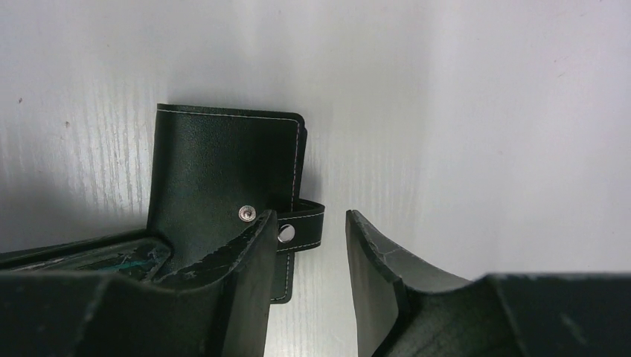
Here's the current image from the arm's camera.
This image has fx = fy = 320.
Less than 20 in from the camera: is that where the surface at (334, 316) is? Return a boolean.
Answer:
true
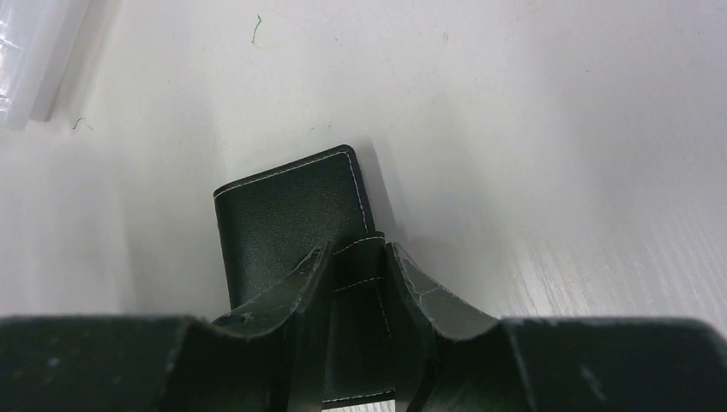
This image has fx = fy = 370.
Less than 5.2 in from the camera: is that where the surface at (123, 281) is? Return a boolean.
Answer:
false
